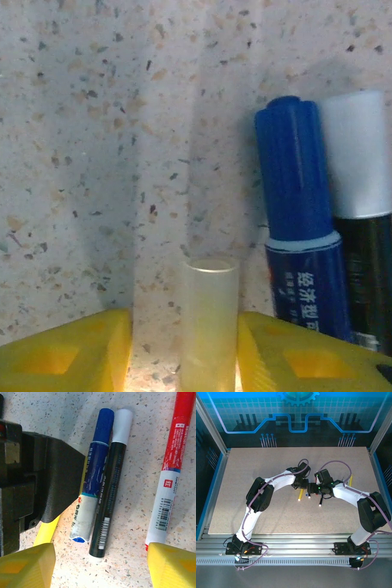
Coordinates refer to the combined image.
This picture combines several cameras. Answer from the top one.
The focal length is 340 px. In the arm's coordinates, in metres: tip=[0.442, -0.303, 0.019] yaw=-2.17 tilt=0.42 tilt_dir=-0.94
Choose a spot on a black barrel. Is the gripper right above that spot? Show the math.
Black barrel: at (371, 275)
Spot straight below the gripper: (182, 328)
Gap right in the image: about 0.046 m
Gap up in the image: about 0.017 m
Image right, in the arm's axes = (cos(yaw), sin(yaw)) = (cos(-2.17), sin(-2.17)) = (-0.564, -0.826)
Image up, in the arm's axes = (-sin(yaw), cos(yaw)) = (0.826, -0.564)
Move = gap right * image right + gap up * image up = 0.046 * (-0.564, -0.826) + 0.017 * (0.826, -0.564) = (-0.012, -0.048) m
New position = tip + move = (0.442, -0.303) + (-0.012, -0.048) = (0.430, -0.351) m
Length of the move = sqrt((-0.012)^2 + (-0.048)^2) = 0.049 m
Lined up (within 0.02 m)? 0.049 >= 0.02, so no
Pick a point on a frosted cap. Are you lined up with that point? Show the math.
Frosted cap: at (208, 319)
Spot straight below the gripper: (182, 328)
Gap right in the image: about 0.005 m
Gap up in the image: about 0.005 m
Image right, in the arm's axes = (cos(yaw), sin(yaw)) = (cos(-2.17), sin(-2.17)) = (-0.564, -0.826)
Image up, in the arm's axes = (-sin(yaw), cos(yaw)) = (0.826, -0.564)
Move = gap right * image right + gap up * image up = 0.005 * (-0.564, -0.826) + 0.005 * (0.826, -0.564) = (0.001, -0.007) m
New position = tip + move = (0.442, -0.303) + (0.001, -0.007) = (0.443, -0.310) m
Length of the move = sqrt(0.001^2 + (-0.007)^2) = 0.007 m
Lined up (within 0.02 m)? 0.007 < 0.02, so yes
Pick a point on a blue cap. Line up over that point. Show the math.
Blue cap: at (294, 168)
Spot straight below the gripper: (182, 328)
Gap right in the image: about 0.024 m
Gap up in the image: about 0.044 m
Image right, in the arm's axes = (cos(yaw), sin(yaw)) = (cos(-2.17), sin(-2.17)) = (-0.564, -0.826)
Image up, in the arm's axes = (-sin(yaw), cos(yaw)) = (0.826, -0.564)
Move = gap right * image right + gap up * image up = 0.024 * (-0.564, -0.826) + 0.044 * (0.826, -0.564) = (0.023, -0.045) m
New position = tip + move = (0.442, -0.303) + (0.023, -0.045) = (0.465, -0.348) m
Length of the move = sqrt(0.023^2 + (-0.045)^2) = 0.051 m
Already lined up (within 0.02 m)? 0.051 >= 0.02, so no
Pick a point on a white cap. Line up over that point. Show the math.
White cap: at (358, 155)
Spot straight below the gripper: (182, 328)
Gap right in the image: about 0.041 m
Gap up in the image: about 0.047 m
Image right, in the arm's axes = (cos(yaw), sin(yaw)) = (cos(-2.17), sin(-2.17)) = (-0.564, -0.826)
Image up, in the arm's axes = (-sin(yaw), cos(yaw)) = (0.826, -0.564)
Move = gap right * image right + gap up * image up = 0.041 * (-0.564, -0.826) + 0.047 * (0.826, -0.564) = (0.016, -0.060) m
New position = tip + move = (0.442, -0.303) + (0.016, -0.060) = (0.458, -0.363) m
Length of the move = sqrt(0.016^2 + (-0.060)^2) = 0.062 m
Already lined up (within 0.02 m)? 0.062 >= 0.02, so no
